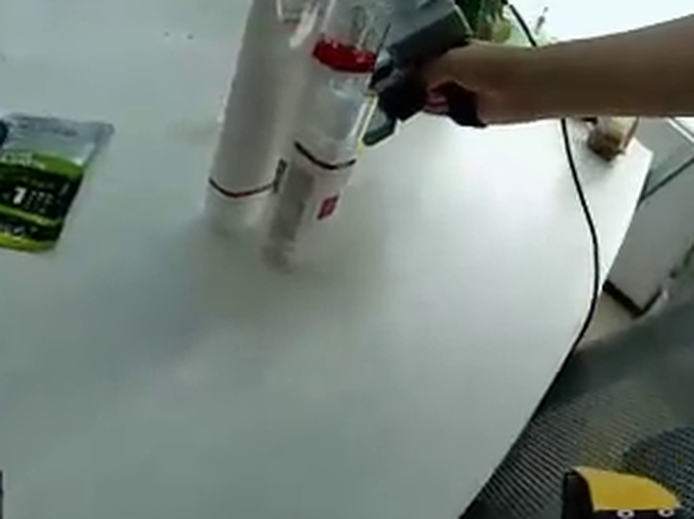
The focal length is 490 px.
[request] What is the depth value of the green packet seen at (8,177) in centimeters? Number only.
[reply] 26.7
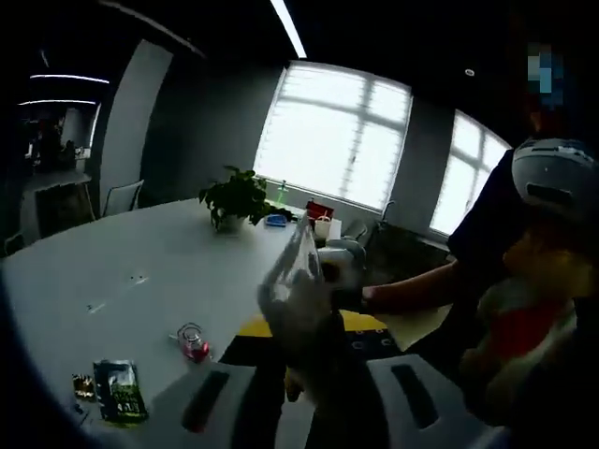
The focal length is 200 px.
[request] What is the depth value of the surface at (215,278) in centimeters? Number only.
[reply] 61.4
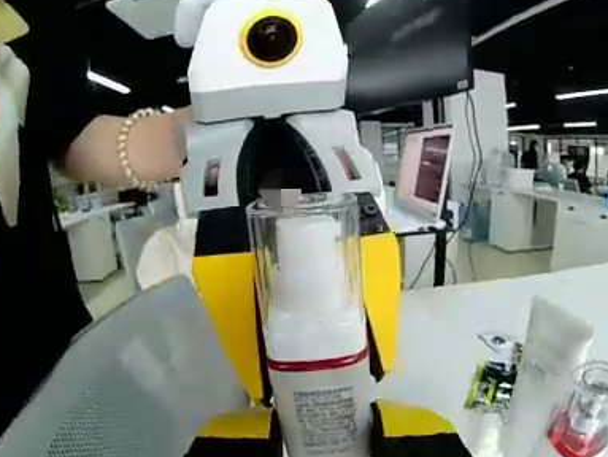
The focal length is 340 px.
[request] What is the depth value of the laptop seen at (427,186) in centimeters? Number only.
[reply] 81.2
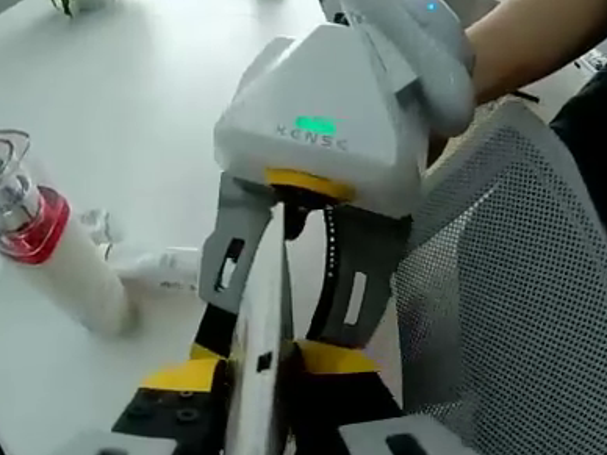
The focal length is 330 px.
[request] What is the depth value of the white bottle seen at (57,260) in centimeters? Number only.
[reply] 12.1
